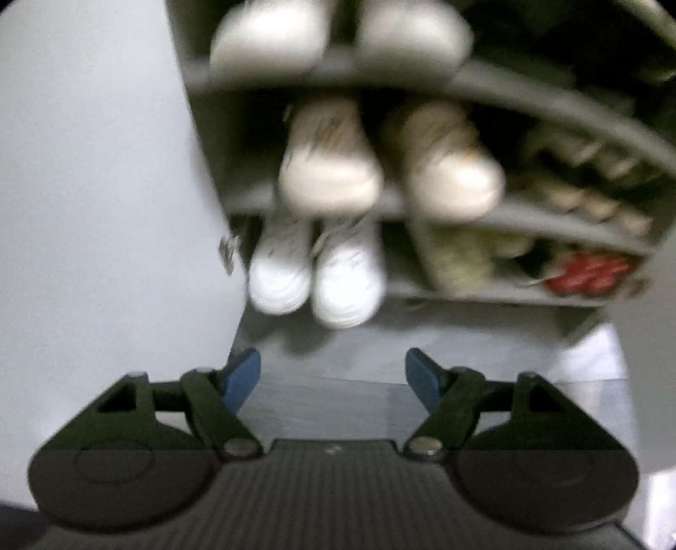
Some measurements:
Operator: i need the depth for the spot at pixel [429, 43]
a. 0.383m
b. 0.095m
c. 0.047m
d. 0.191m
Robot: d
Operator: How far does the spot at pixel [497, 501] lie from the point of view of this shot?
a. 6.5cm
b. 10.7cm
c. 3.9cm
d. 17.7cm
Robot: c
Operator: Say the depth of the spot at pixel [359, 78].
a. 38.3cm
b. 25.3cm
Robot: b
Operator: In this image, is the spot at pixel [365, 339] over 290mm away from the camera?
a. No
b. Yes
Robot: b
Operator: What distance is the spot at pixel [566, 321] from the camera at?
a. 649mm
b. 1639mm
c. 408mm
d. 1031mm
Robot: a
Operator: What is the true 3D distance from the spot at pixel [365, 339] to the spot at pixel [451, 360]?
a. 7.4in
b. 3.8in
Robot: a
